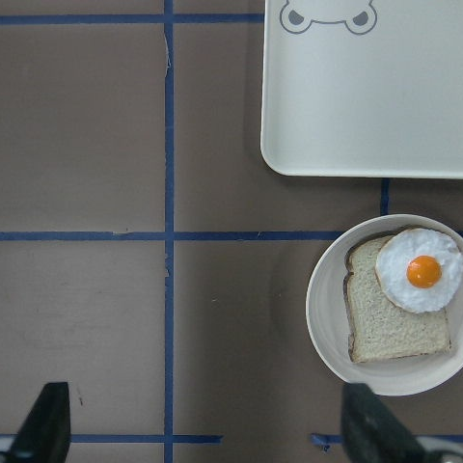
the bread located at (x=387, y=332) sideways distance from gripper (inches): right by 8.9
jaw tips to the bread located at (x=387, y=332) forward along the gripper's pointing direction (inches): 12.7
fingertips to the plate located at (x=410, y=375) (inches): 17.1
lateral gap from the jaws to the fried egg located at (x=419, y=265) (inches): right by 9.9
